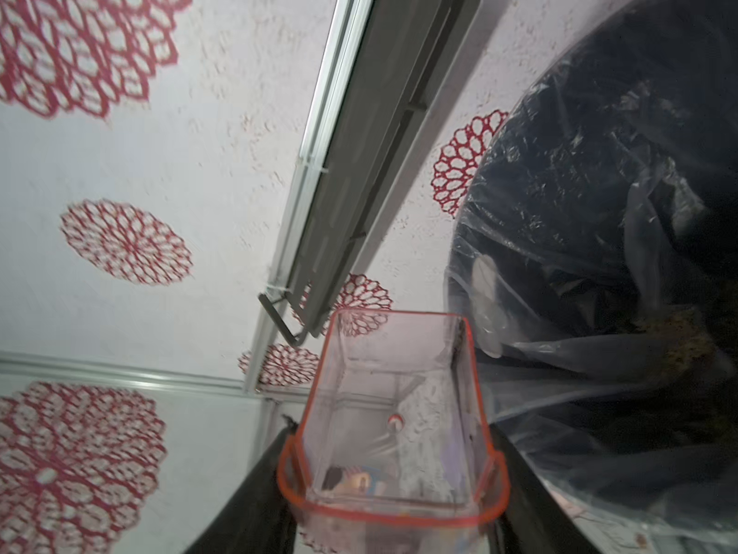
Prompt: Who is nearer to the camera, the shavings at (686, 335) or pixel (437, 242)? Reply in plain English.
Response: Weighing the shavings at (686, 335) against pixel (437, 242) for camera distance, the nearer is the shavings at (686, 335).

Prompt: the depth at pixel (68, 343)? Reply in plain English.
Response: In camera coordinates, pixel (68, 343) has a depth of 70.3 centimeters.

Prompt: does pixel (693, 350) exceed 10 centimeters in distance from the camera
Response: Yes.

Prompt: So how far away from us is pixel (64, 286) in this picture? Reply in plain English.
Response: The camera is separated from pixel (64, 286) by 58.0 centimeters.

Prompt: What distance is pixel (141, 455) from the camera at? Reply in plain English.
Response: Pixel (141, 455) is at a depth of 72.7 centimeters.

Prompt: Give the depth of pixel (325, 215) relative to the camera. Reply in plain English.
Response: The depth of pixel (325, 215) is 42.4 centimeters.

